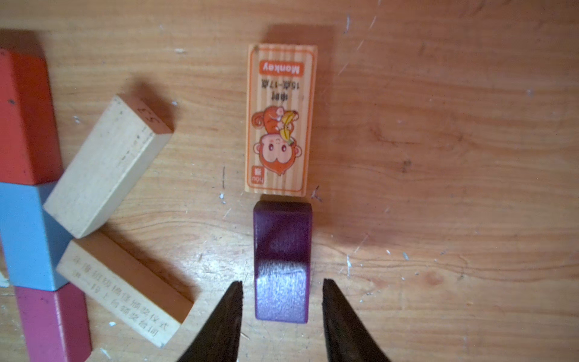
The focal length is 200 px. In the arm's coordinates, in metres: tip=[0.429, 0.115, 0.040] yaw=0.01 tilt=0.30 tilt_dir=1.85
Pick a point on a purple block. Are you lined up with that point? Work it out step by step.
Purple block: at (281, 259)
Spot straight below the gripper: (285, 288)
Gap right in the image: about -0.001 m
Gap up in the image: about 0.014 m
Image right, in the arm's axes = (cos(yaw), sin(yaw)) = (cos(0.01), sin(0.01)) = (1.000, 0.010)
Image up, in the arm's axes = (-sin(yaw), cos(yaw)) = (-0.010, 1.000)
Move = gap right * image right + gap up * image up = -0.001 * (1.000, 0.010) + 0.014 * (-0.010, 1.000) = (-0.001, 0.014) m
Target = tip + move = (0.429, 0.115) + (-0.001, 0.014) = (0.428, 0.129) m
Length of the move = sqrt((-0.001)^2 + 0.014^2) = 0.014 m
Lined up (within 0.02 m)? 0.014 < 0.02, so yes
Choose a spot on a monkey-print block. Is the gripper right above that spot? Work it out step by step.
Monkey-print block: at (280, 119)
Spot straight below the gripper: (285, 288)
Gap right in the image: about -0.002 m
Gap up in the image: about 0.074 m
Image right, in the arm's axes = (cos(yaw), sin(yaw)) = (cos(0.01), sin(0.01)) = (1.000, 0.010)
Image up, in the arm's axes = (-sin(yaw), cos(yaw)) = (-0.010, 1.000)
Move = gap right * image right + gap up * image up = -0.002 * (1.000, 0.010) + 0.074 * (-0.010, 1.000) = (-0.003, 0.074) m
Target = tip + move = (0.429, 0.115) + (-0.003, 0.074) = (0.426, 0.189) m
Length of the move = sqrt((-0.003)^2 + 0.074^2) = 0.074 m
Lined up (within 0.02 m)? 0.074 >= 0.02, so no
